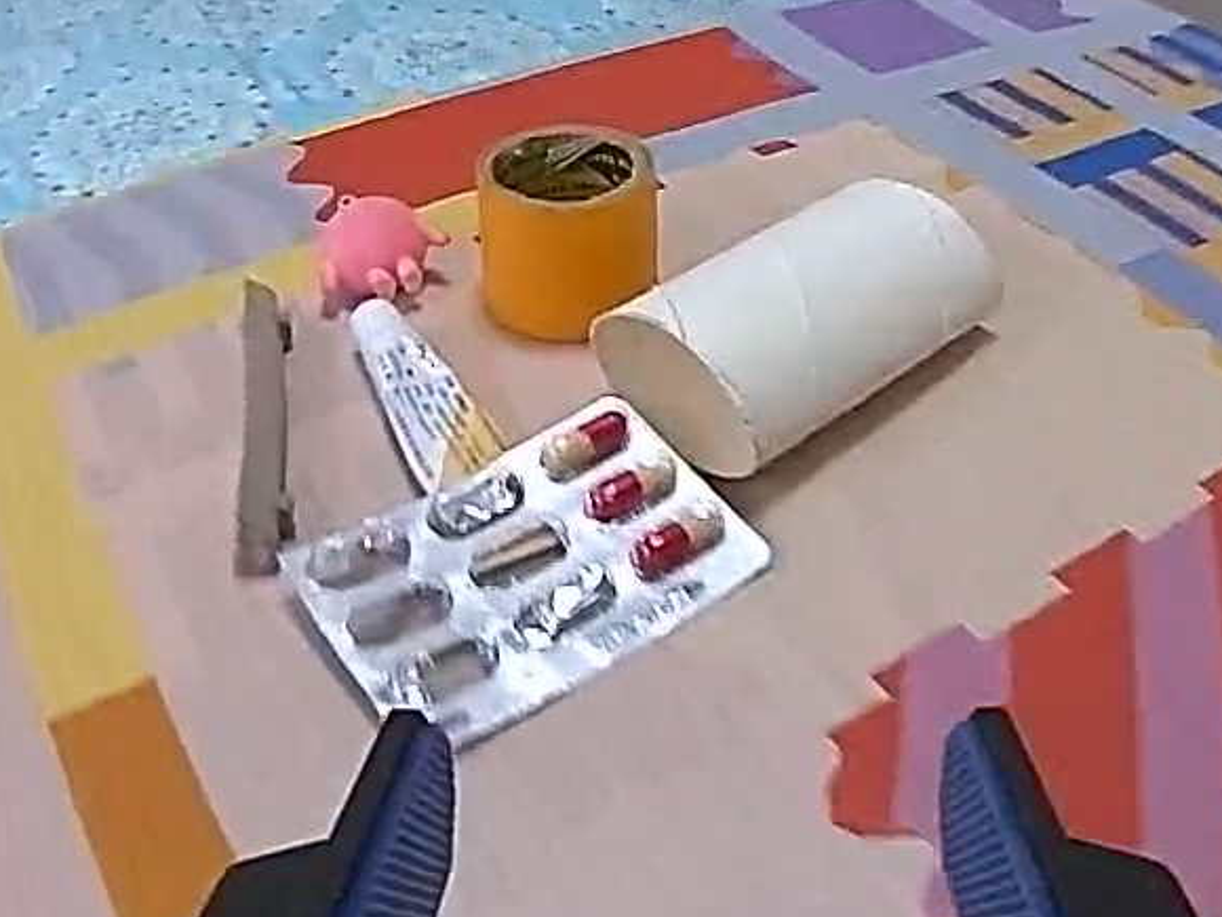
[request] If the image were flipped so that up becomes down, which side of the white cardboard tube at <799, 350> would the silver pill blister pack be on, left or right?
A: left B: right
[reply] A
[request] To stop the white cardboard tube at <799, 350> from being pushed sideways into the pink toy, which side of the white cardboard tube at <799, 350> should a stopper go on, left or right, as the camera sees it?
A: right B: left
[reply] B
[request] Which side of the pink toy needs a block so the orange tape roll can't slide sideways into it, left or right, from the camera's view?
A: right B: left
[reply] A
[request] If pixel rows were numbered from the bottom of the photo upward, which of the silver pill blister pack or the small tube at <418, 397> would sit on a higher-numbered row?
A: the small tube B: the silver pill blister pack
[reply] A
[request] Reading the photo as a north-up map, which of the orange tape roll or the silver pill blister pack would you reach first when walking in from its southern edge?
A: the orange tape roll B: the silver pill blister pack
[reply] B
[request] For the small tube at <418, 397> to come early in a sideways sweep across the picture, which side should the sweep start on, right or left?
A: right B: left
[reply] B
